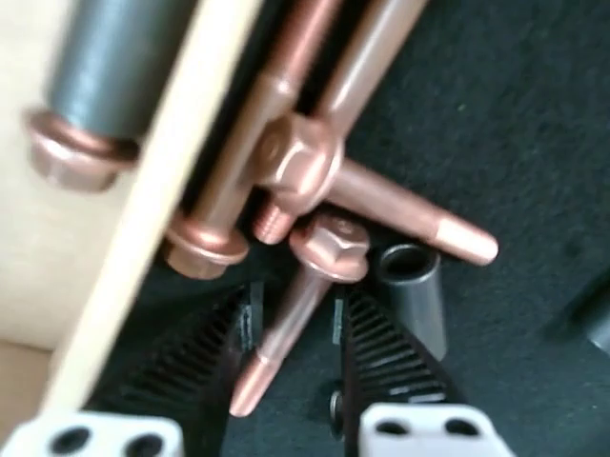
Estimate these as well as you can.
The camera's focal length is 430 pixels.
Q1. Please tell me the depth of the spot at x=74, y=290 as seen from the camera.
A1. about 0.125 m

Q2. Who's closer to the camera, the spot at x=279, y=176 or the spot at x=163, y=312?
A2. the spot at x=279, y=176

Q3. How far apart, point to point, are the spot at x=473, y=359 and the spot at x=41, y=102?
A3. about 0.167 m

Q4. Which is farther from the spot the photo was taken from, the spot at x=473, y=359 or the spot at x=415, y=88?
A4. the spot at x=473, y=359

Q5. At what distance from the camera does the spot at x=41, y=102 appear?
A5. about 0.098 m

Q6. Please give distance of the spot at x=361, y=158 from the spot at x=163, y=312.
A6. about 0.078 m

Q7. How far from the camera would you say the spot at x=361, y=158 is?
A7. about 0.117 m

